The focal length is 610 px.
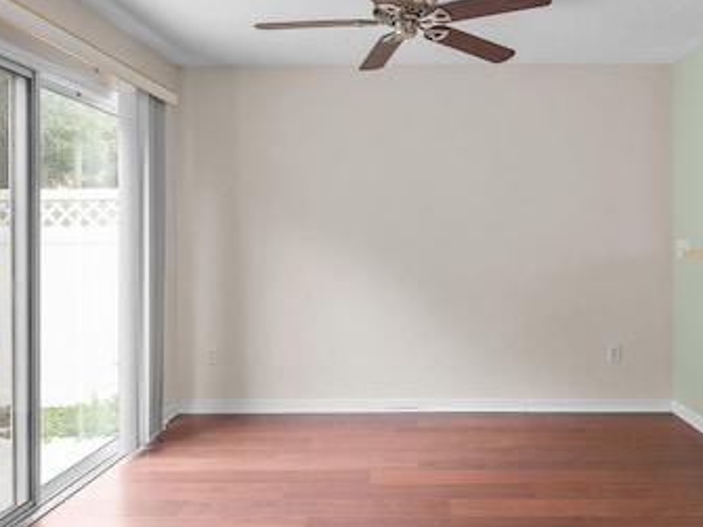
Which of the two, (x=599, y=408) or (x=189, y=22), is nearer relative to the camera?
(x=189, y=22)

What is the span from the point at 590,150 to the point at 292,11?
85.1 inches

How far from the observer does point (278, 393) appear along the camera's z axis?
14.0ft

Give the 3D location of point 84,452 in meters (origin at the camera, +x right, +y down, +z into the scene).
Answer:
(-1.39, 0.99, 3.43)

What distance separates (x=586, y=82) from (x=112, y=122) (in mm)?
2996

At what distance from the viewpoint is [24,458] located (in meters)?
2.85

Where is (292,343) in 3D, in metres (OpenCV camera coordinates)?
(-0.38, 0.54, 4.24)

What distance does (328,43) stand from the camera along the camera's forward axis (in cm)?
359

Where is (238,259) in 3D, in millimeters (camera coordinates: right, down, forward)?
(-753, -35, 4269)

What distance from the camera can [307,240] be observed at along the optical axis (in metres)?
4.20

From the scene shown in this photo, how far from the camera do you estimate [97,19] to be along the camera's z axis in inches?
127

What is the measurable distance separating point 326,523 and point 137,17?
272 centimetres

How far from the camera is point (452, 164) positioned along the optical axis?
407cm

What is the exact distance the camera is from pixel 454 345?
411 cm

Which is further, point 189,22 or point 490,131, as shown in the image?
point 490,131

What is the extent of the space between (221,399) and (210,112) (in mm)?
1972

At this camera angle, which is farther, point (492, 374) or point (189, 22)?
point (492, 374)

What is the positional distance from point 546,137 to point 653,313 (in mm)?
1408

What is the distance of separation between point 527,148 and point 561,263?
0.82 m

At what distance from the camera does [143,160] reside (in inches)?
145

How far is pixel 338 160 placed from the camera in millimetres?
4160
